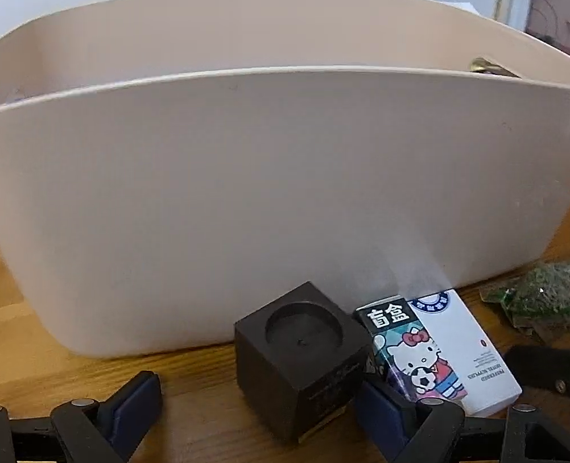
**Guess how far point (28, 371) is from the lens. Answer in cm.**
15.2 cm

**Check if point (422, 128) is closer to camera than point (234, 279).**
yes

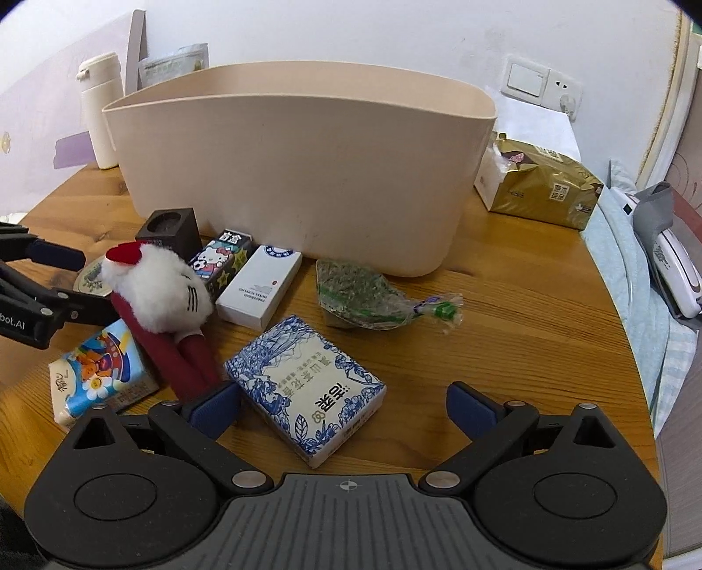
**Guess how far point (593, 268) is from the lens. Answer in cm.**
25.6 cm

**Check if point (168, 419) is closer to camera than point (322, 430).**
yes

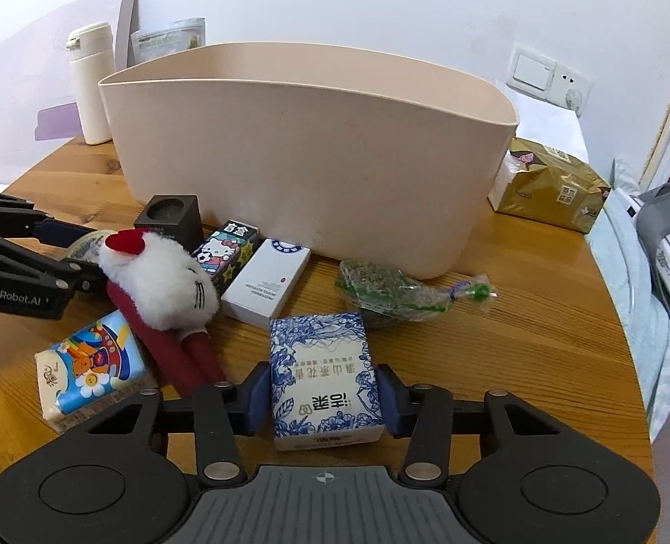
**Guess how far point (236, 299) is from the lens. Answer in cm.**
17.9 cm

**Check if point (227, 134) is closer to camera than point (514, 288).**
yes

